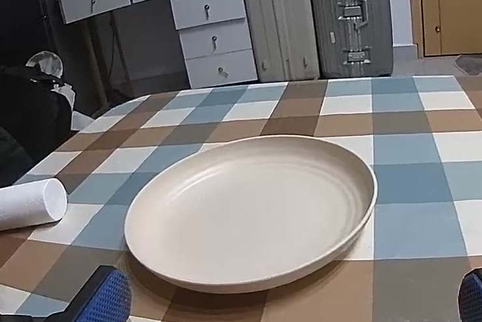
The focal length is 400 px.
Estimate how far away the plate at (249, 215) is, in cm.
30.1
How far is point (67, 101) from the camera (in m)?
0.868
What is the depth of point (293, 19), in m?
1.720
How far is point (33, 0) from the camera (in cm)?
166.5
